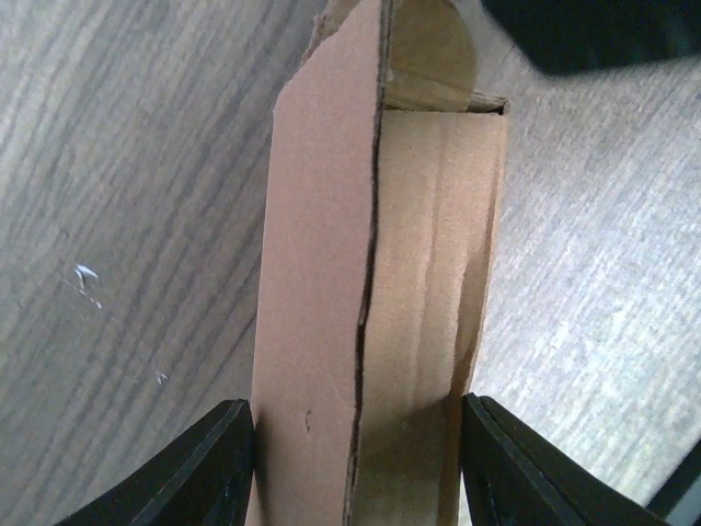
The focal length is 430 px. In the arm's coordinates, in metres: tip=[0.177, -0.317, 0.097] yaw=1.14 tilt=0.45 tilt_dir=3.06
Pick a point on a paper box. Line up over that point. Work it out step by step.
Paper box: at (388, 152)
Where the gripper would land: (357, 423)
Offset right in the image ≈ 0.008 m
Offset up in the image ≈ 0.053 m
Image right, in the arm's axes = (cos(yaw), sin(yaw)) = (cos(1.14), sin(1.14)) = (0.418, 0.909)
Image up, in the arm's axes = (-sin(yaw), cos(yaw)) = (-0.909, 0.418)
Move = offset right * image right + offset up * image up = 0.008 * (0.418, 0.909) + 0.053 * (-0.909, 0.418) = (-0.045, 0.029) m
Goal = tip + move = (0.177, -0.317) + (-0.045, 0.029) = (0.132, -0.288) m
Distance to move = sqrt((-0.045)^2 + 0.029^2) = 0.054 m
Lined up before the move (within 0.02 m)? 0.054 >= 0.02, so no
